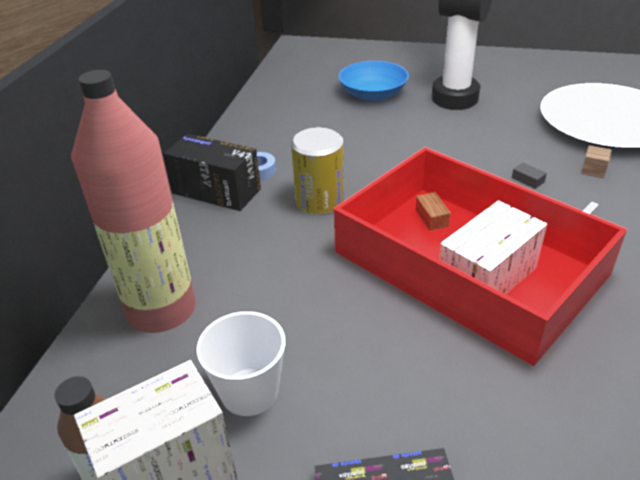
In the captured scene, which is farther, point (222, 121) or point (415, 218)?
point (222, 121)

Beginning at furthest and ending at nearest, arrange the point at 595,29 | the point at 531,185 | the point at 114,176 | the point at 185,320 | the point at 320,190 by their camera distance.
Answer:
the point at 595,29
the point at 531,185
the point at 320,190
the point at 185,320
the point at 114,176

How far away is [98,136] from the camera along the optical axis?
0.597 m

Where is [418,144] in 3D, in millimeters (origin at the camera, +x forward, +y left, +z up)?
(1066, -170, 164)

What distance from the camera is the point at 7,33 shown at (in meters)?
3.102

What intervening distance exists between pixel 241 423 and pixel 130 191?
0.265 metres

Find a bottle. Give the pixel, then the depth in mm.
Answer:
(132, 208), 636 mm

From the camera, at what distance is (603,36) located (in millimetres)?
3496

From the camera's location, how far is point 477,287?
0.691 metres

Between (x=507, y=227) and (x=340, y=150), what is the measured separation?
0.834ft

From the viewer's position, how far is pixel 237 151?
927 millimetres

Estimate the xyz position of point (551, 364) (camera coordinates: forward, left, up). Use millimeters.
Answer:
(691, -258, -139)

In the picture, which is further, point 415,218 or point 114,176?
point 415,218

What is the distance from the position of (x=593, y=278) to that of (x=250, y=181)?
49.5 centimetres

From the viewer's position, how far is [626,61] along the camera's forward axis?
128.9 cm

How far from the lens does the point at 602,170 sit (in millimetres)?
957

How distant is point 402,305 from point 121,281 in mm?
337

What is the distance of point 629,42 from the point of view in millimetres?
3418

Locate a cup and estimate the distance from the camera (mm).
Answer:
(243, 356), 688 mm
